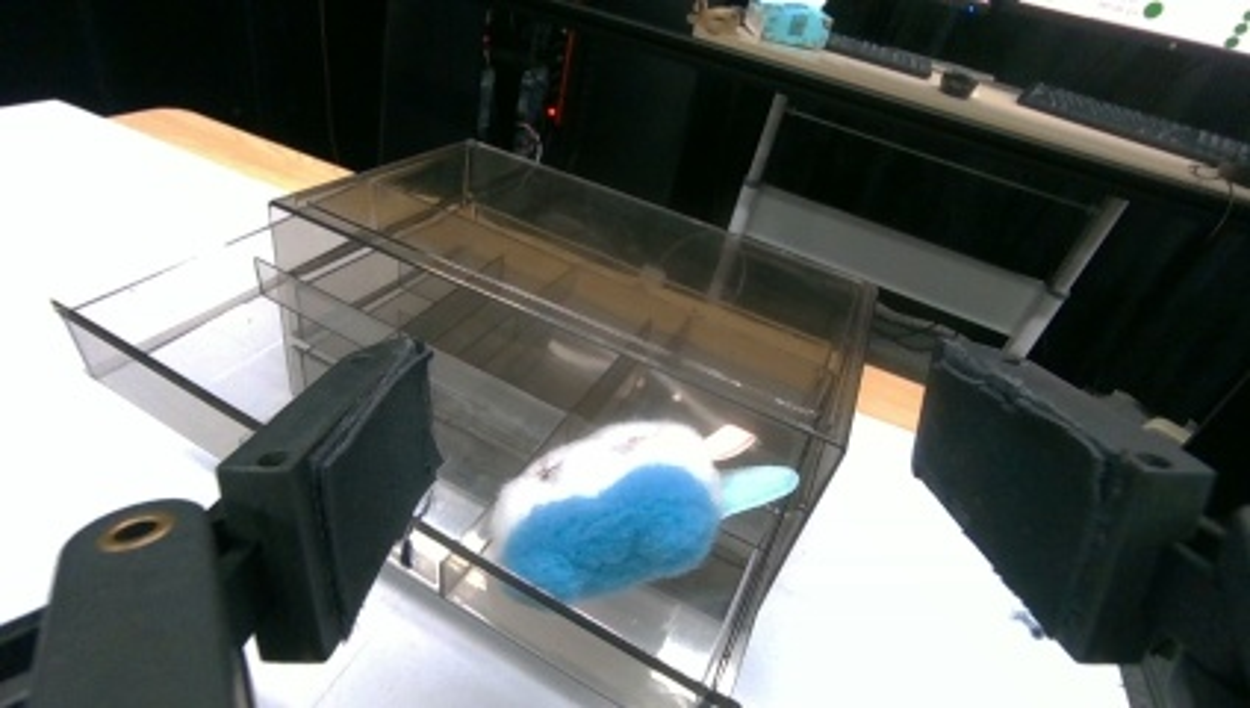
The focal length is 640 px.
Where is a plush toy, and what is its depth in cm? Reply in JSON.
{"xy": [626, 520], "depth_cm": 15.4}
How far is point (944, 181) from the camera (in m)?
1.506
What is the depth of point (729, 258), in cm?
31.0
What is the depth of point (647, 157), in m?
1.625
